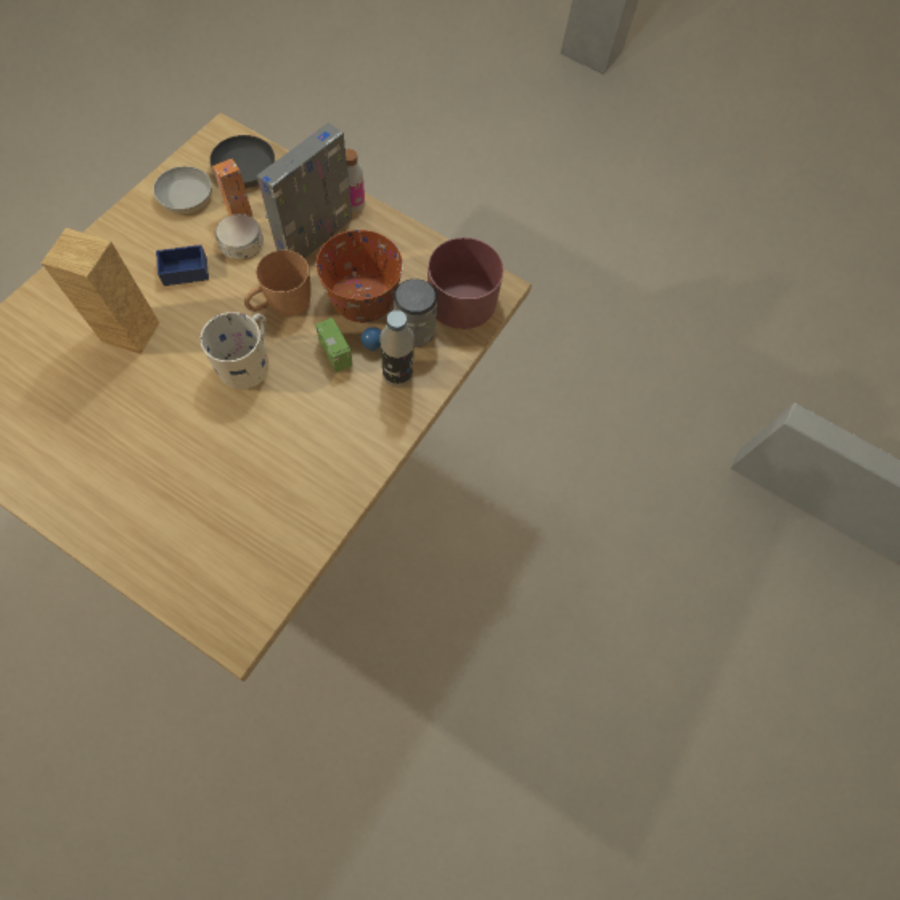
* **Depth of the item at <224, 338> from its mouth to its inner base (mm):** 93 mm
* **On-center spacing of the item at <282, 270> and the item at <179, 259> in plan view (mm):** 205 mm
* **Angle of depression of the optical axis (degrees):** 67°
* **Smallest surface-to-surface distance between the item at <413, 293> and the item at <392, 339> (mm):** 32 mm
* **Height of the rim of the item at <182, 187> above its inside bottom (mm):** 23 mm
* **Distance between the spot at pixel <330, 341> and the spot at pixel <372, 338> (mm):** 73 mm
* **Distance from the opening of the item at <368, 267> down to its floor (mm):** 91 mm
